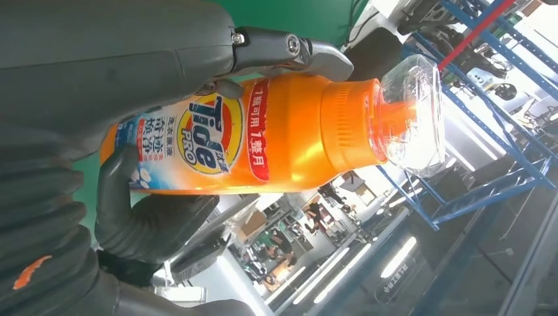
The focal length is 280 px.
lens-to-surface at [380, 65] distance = 87.2 centimeters.
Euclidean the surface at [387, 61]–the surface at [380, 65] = 2.8 centimeters.
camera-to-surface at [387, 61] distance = 87.6 centimeters.
